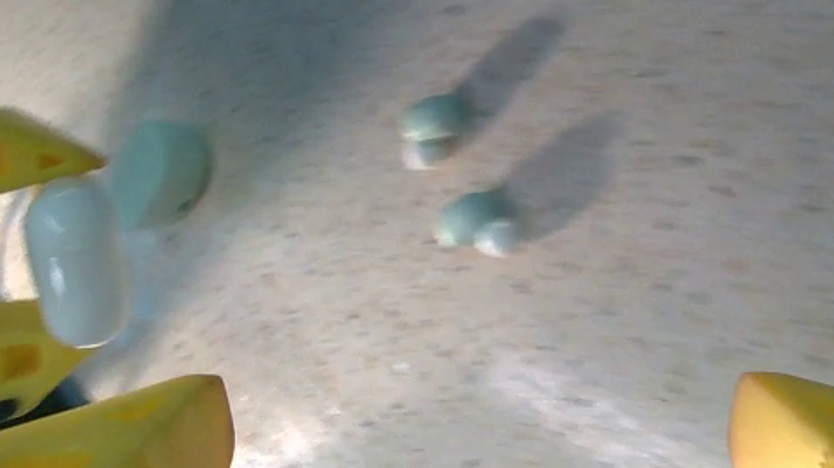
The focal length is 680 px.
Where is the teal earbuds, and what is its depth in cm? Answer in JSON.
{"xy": [434, 124], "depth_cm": 22.3}
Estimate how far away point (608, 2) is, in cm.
19.9
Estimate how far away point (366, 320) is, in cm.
25.3
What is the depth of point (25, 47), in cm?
48.5
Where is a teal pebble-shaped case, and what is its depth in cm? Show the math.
Position in the image: (164, 173)
Edges: (156, 121), (166, 225)
Apparent span = √((166 − 156)² + (225 − 121)²) = 104 px
Actual span ≈ 5.0 cm
Distance = focal length × actual span ÷ apparent span = 680 × 5.0 ÷ 104 = 32.7 cm
